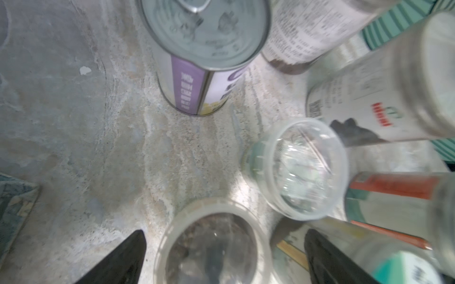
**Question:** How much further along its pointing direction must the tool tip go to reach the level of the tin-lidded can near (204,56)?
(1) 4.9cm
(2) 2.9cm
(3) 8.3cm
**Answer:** (2)

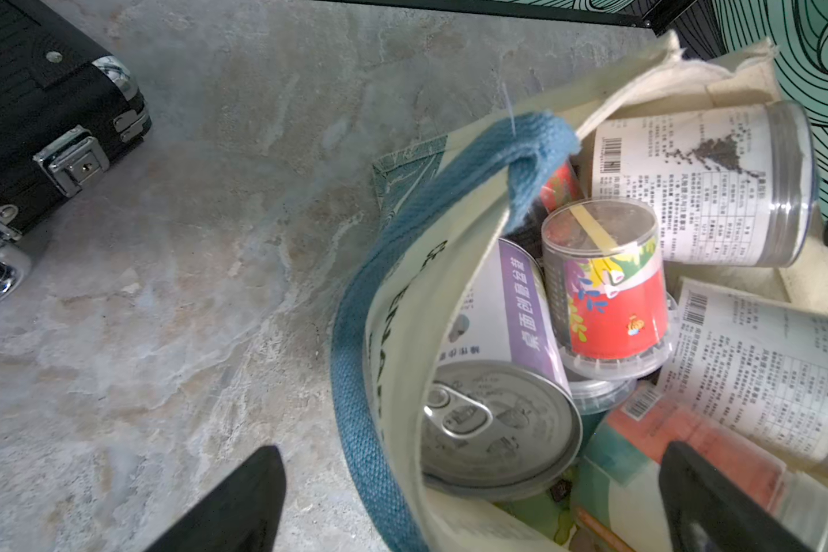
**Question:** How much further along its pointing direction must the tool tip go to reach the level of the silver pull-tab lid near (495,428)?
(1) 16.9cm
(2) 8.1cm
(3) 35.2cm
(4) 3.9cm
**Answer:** (4)

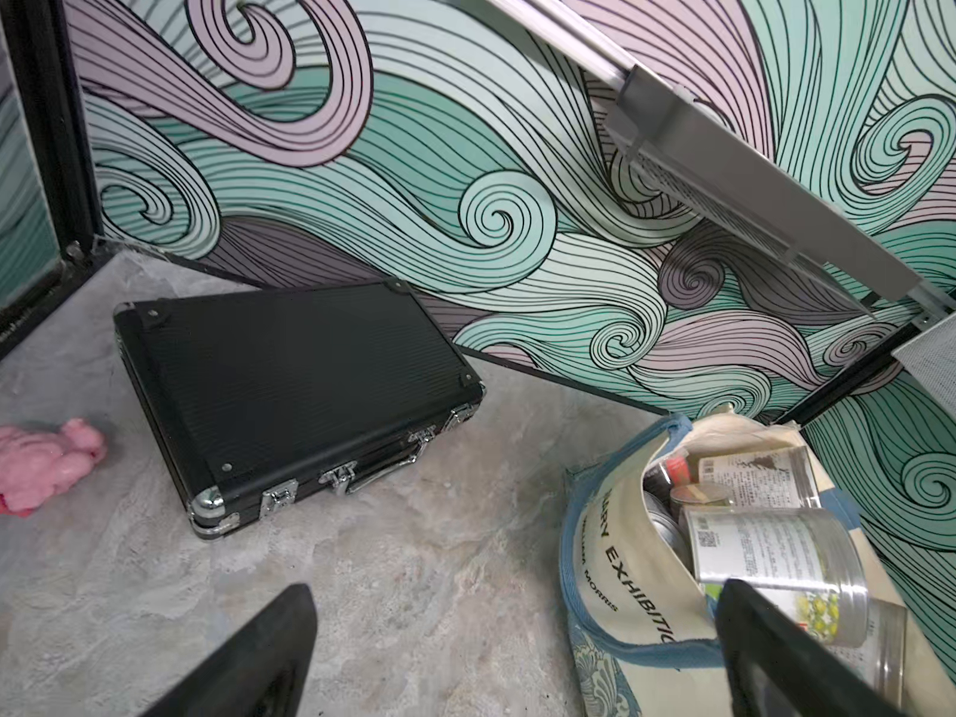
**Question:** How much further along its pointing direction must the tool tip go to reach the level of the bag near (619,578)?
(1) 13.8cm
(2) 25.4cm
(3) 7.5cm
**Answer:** (1)

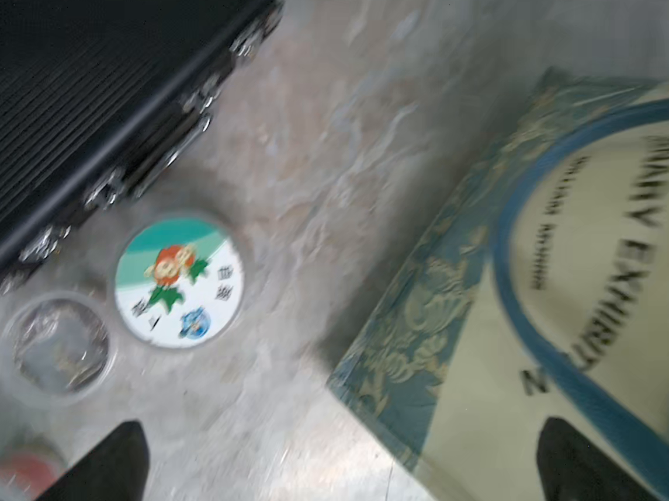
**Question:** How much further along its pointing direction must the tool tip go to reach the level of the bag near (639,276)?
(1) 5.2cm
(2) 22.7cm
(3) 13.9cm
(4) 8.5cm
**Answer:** (4)

